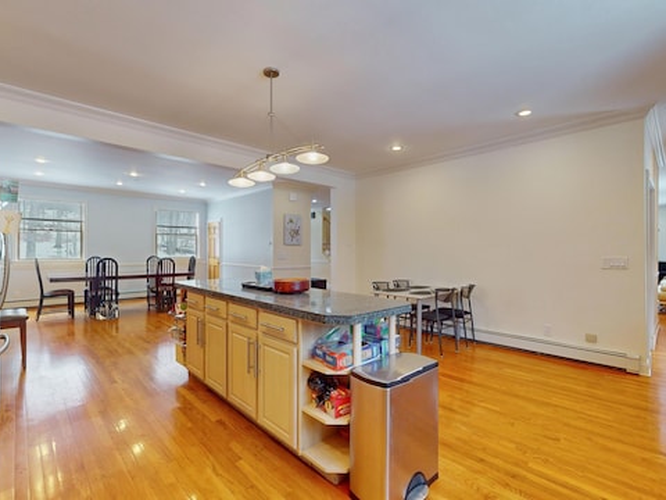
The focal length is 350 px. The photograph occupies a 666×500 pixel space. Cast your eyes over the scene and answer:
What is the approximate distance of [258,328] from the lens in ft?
7.49

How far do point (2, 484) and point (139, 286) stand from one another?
730 centimetres

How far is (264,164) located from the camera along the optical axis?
10.7 ft

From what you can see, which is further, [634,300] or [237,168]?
[237,168]

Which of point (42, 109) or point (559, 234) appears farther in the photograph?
point (559, 234)

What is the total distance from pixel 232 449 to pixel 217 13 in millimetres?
2609

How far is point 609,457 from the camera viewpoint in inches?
80.1

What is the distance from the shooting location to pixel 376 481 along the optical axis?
5.36 ft

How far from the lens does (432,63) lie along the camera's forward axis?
2.59 meters

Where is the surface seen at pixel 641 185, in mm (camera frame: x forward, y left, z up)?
(3351, -3001, 627)

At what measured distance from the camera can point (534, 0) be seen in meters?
1.92

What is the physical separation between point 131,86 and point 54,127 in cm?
94

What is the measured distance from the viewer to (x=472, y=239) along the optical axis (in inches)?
185

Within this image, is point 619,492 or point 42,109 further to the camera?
point 42,109

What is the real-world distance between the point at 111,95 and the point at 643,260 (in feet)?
17.0

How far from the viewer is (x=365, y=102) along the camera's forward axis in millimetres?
3296

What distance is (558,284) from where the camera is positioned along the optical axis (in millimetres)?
3915

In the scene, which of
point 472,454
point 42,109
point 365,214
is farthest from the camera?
point 365,214

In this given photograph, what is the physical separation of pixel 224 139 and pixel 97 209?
5347 mm

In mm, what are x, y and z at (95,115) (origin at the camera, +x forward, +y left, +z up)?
(3538, 2314, 1306)

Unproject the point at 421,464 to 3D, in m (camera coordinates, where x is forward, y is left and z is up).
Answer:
(1.77, -0.44, -1.08)

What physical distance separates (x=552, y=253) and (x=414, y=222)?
1.97 m

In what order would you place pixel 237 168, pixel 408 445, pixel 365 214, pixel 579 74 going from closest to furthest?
pixel 408 445 < pixel 579 74 < pixel 237 168 < pixel 365 214
